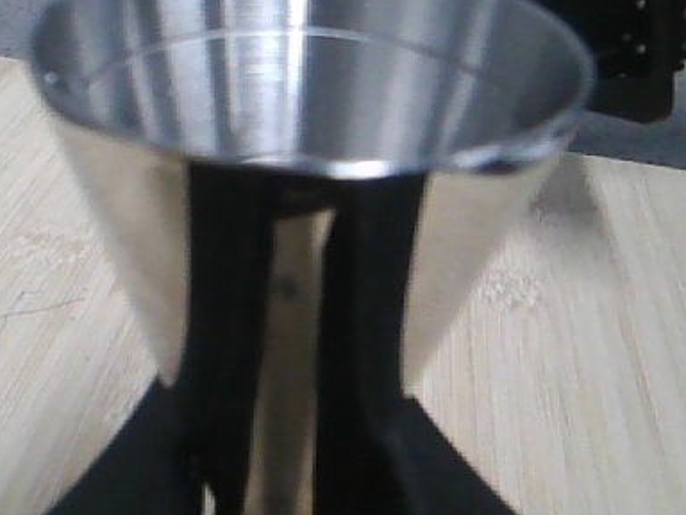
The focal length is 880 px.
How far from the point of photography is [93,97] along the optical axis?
0.257 ft

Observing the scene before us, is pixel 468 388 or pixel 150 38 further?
pixel 468 388

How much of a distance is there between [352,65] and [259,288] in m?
0.04

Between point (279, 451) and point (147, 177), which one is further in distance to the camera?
point (279, 451)

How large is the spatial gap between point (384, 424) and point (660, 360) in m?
0.16

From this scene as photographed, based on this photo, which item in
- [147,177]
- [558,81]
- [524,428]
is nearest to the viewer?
[147,177]

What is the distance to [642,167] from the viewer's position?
310 mm

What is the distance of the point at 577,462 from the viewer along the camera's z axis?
198mm

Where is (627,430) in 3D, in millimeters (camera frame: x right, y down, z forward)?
(63, 38, 208)

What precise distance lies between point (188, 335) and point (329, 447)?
0.02 m

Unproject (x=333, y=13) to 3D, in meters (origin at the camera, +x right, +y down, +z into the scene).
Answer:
(-0.001, -0.025, 0.090)

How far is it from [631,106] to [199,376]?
0.18m

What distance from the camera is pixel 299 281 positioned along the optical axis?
63mm

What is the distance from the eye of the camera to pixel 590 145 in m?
0.35

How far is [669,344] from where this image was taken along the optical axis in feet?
0.77

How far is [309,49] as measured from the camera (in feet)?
0.30

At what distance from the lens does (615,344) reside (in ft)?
0.76

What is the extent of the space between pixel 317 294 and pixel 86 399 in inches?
5.40

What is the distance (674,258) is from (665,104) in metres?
0.06

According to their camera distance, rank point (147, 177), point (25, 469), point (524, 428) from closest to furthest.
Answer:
point (147, 177), point (25, 469), point (524, 428)

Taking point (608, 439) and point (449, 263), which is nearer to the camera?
point (449, 263)

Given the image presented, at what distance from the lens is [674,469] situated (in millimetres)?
201

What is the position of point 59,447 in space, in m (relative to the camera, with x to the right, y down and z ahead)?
(-0.057, 0.038, 0.178)
